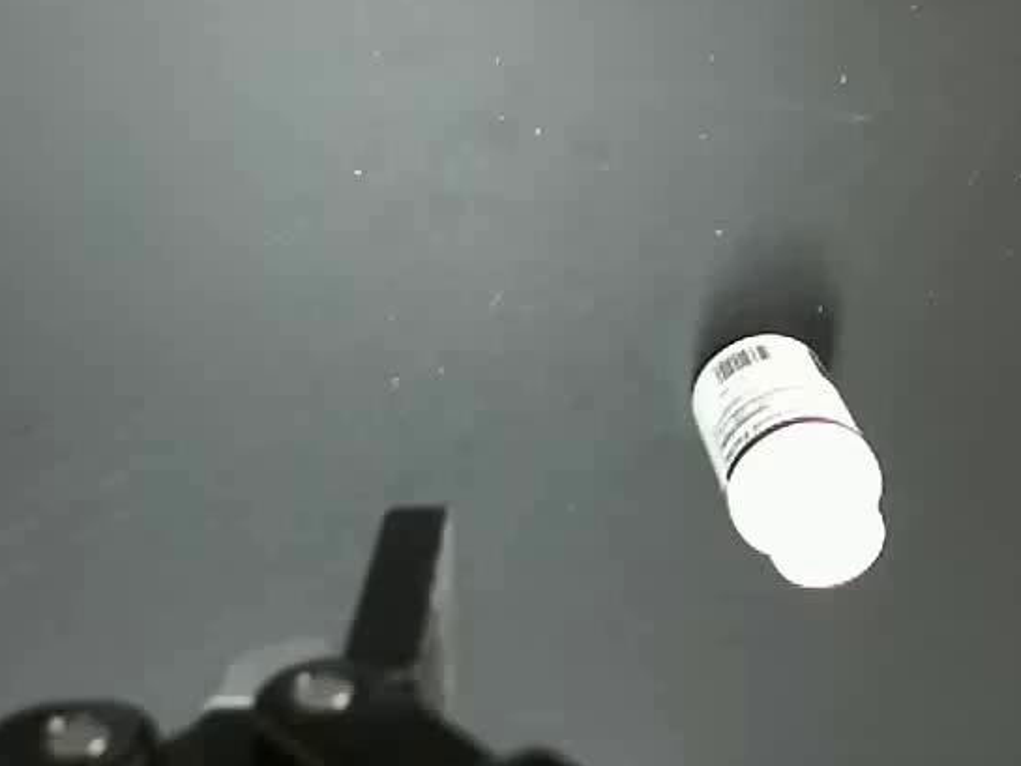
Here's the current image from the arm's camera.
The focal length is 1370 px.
Operator: How wide does the hand have to open to take the white bottle, in inches? Number only.
Robot: 2.1
